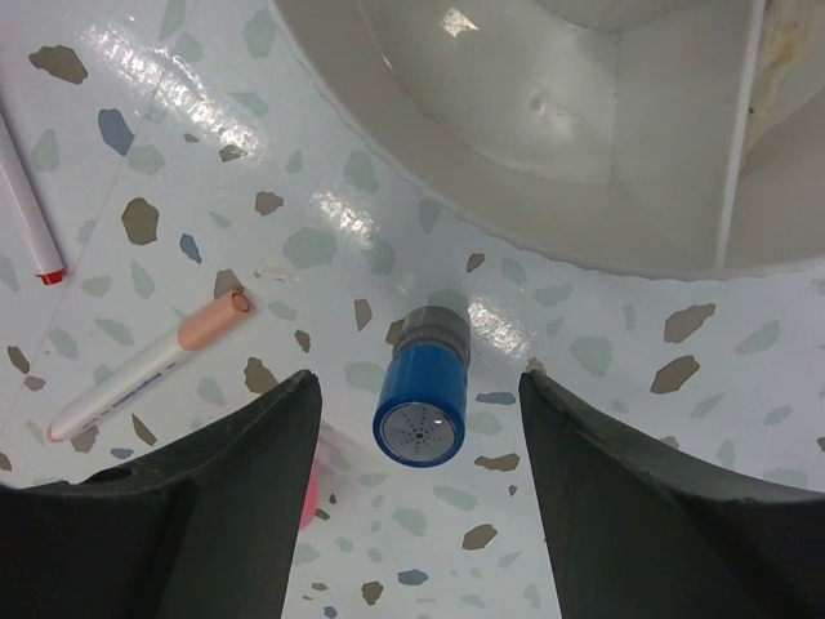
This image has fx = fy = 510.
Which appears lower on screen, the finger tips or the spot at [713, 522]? the spot at [713, 522]
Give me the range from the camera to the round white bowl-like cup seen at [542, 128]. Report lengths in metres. 0.146
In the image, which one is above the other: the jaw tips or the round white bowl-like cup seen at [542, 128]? the round white bowl-like cup seen at [542, 128]
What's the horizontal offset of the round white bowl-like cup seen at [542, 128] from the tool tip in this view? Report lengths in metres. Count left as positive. -0.036
